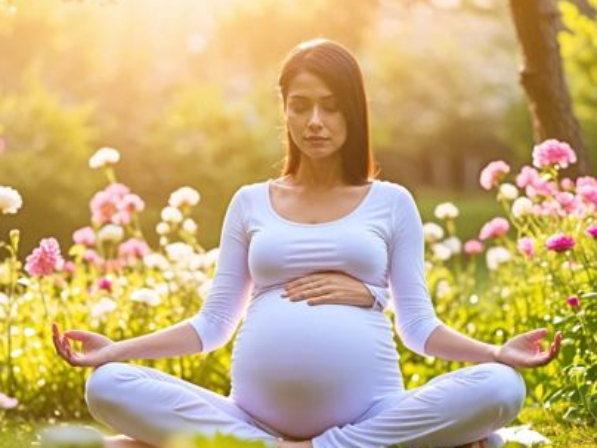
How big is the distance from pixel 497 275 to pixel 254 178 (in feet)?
20.5

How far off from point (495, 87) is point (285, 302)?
62.5 ft

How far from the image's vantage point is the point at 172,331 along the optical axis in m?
4.09

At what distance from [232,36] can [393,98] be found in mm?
3607

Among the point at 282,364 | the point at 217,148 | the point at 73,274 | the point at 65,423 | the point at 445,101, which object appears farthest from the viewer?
the point at 445,101

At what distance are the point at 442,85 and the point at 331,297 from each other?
64.6 feet

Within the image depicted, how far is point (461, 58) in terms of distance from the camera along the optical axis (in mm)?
24915

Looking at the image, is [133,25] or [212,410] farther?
[133,25]

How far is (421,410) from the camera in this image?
3795 mm

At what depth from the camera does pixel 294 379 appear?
387cm

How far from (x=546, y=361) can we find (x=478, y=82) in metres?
20.6

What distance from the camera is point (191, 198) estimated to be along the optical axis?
5740mm

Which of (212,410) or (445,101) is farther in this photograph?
(445,101)

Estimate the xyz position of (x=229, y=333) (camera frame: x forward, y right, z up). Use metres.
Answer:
(4.25, -0.24, -0.38)

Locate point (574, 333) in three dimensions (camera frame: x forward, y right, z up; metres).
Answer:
(4.73, 1.05, -0.42)

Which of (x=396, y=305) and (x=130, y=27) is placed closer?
(x=396, y=305)

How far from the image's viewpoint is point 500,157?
21.0 m

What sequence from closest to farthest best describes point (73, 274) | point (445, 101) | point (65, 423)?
point (65, 423)
point (73, 274)
point (445, 101)

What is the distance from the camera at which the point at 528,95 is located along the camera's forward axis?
651cm

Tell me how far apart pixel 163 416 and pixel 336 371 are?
0.57m

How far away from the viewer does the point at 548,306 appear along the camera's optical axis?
5.40 m

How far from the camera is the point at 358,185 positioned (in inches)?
167

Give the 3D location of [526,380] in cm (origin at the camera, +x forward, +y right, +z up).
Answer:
(538, 99, -68)
